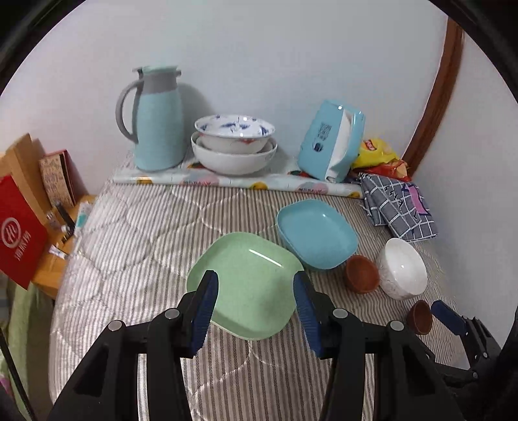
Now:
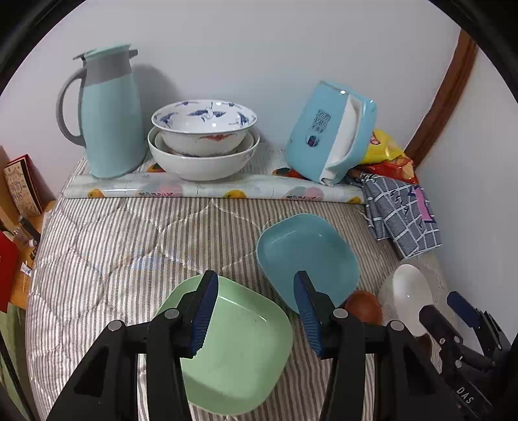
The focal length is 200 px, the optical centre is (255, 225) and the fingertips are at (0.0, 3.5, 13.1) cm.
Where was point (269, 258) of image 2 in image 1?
[285, 229]
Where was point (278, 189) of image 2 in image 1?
[292, 183]
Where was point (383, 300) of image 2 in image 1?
[379, 263]
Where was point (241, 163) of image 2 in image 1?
[264, 162]
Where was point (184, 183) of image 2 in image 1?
[219, 176]
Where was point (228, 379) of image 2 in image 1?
[249, 315]
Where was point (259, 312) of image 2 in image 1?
[278, 262]
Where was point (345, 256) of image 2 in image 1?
[345, 231]
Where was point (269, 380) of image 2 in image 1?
[284, 314]
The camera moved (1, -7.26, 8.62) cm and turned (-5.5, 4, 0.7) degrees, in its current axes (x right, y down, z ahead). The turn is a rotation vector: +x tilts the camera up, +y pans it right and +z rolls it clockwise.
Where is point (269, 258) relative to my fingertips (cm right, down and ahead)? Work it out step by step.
In image 1: (285, 229)
Lens distortion: small
Without the rotation = (285, 229) rotated by (5.5, -4, -0.7) degrees = (271, 210)
Parallax in y = 210 - 258 = -48 px
Pixels from centre = 210 - 225 = -15 px
Depth = (focal length * move down - pixels from centre * move ahead) / parallax = (200 * (-7.26) - (-15) * 8.62) / (-48) = (-1452 - (-129.3)) / (-48) = -1322.7 / (-48) = 27.6 cm
Right of the camera = (x - centre x) * depth / focal length = (269 - 255) * 27.6 / 200 = 1.9 cm
Down from the camera = (y - centre y) * depth / focal length = (258 - 225) * 27.6 / 200 = 4.6 cm
Offset = (right, down, depth) - fingertips = (1.9, 4.6, 27.6) - (0.0, 3.5, 13.1) = (1.9, 1.1, 14.5) cm
Is that point where the fingertips would close? no
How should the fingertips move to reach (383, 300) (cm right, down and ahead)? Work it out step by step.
In image 1: (379, 263)
Lens distortion: too large to triangulate
Depth: about 23.2 cm
Right of the camera: about 18.7 cm
Down from the camera: about 10.9 cm
Offset = (right, down, depth) - fingertips = (18.7, 10.9, 23.2) - (0.0, 3.5, 13.1) = (18.7, 7.4, 10.1) cm
Is that point where the fingertips would close? no
